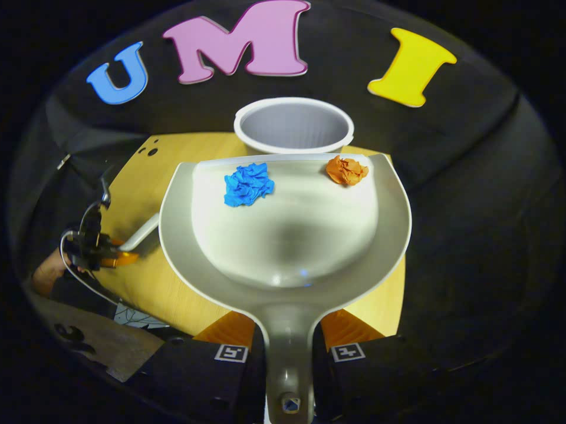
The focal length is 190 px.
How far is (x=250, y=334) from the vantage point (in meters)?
0.09

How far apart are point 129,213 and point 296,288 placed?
66.2cm

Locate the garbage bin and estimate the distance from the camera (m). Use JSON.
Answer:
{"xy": [294, 123], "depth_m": 0.428}

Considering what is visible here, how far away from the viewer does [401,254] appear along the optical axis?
11.3 centimetres

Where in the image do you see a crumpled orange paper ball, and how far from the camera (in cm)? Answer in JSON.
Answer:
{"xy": [346, 169], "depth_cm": 16.5}

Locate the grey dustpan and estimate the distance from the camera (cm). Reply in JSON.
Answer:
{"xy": [285, 247], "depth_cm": 15.9}

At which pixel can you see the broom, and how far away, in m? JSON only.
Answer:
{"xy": [139, 235], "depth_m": 0.345}

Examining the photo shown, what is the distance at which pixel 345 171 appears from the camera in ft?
0.54

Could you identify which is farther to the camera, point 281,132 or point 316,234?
point 281,132

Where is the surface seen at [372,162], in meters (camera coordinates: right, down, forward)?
(0.092, -0.058, 0.173)

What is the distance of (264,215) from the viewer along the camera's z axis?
17.1cm

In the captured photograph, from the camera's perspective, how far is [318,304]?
0.370 feet

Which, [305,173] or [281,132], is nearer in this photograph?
[305,173]

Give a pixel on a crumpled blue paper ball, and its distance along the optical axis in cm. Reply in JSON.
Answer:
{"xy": [248, 184], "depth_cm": 17.1}

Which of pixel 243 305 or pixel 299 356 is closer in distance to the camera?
pixel 299 356

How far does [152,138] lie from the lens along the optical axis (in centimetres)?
74.9

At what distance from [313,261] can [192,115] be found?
2.396 feet

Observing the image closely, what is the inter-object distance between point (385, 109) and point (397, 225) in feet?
1.49

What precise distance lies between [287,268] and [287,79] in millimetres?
493

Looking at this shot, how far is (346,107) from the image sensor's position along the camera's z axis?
0.43 metres

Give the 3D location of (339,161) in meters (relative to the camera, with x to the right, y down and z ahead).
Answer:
(0.053, -0.055, 0.166)

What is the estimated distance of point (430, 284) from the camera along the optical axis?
35.8 centimetres
